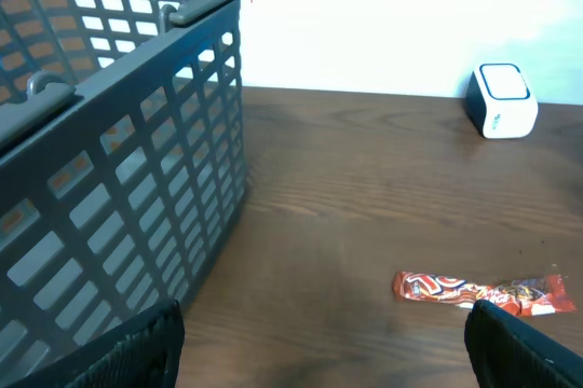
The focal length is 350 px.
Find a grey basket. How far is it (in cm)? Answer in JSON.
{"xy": [109, 162], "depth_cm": 19.7}
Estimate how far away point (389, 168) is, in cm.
53.3
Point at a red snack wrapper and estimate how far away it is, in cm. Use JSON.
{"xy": [529, 296], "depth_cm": 38.1}
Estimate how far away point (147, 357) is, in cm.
7.8
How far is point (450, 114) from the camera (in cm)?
64.1
